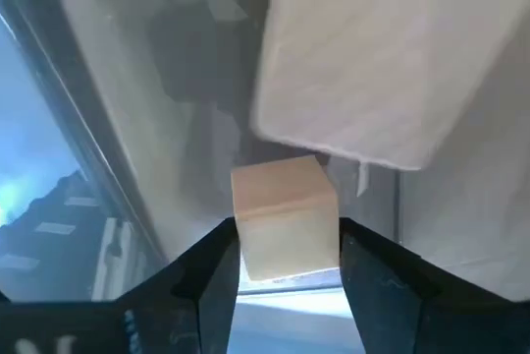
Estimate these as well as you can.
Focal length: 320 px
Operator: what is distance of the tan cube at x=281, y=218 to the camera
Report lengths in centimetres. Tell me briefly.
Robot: In camera coordinates, the tan cube at x=281, y=218 has a depth of 9 centimetres.
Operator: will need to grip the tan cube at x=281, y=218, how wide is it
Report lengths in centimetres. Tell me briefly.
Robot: A gripper closing on the tan cube at x=281, y=218 needs an opening of about 3 centimetres.
